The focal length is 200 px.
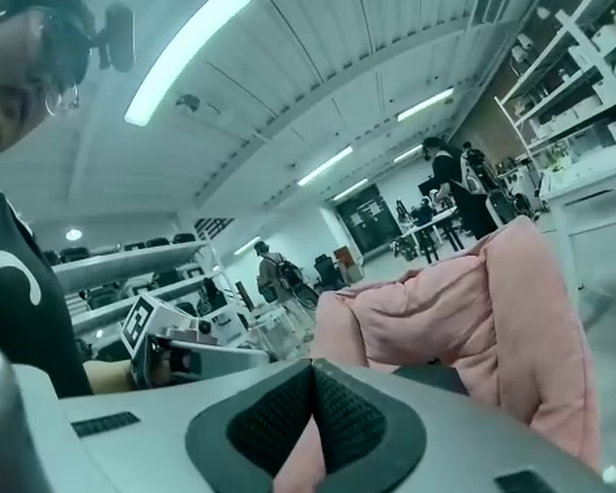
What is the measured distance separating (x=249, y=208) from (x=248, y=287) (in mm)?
1927

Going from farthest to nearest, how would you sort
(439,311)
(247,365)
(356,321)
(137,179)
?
(137,179) → (356,321) → (439,311) → (247,365)

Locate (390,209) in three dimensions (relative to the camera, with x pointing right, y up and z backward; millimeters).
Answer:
(2211, 1022, -5031)

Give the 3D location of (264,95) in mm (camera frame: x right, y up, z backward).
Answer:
(-522, 1807, -2048)

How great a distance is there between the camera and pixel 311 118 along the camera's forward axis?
2.765 meters

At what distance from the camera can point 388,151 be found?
4.854m

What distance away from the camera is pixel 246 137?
259.8 cm

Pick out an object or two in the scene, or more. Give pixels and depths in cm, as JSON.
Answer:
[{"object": "pink seat", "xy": [467, 309], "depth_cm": 33.4}]

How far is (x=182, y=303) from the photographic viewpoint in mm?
2020

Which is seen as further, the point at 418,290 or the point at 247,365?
the point at 418,290

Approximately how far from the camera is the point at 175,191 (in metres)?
2.756

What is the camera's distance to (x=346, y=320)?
22.47 inches

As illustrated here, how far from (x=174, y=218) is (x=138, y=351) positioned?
3.403 meters

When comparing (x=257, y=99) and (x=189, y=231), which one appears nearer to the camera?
(x=257, y=99)

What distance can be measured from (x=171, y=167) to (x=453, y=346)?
319.7cm

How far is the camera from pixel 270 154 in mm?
3178

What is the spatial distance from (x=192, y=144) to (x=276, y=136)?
3.634 ft

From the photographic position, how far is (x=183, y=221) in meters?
2.882
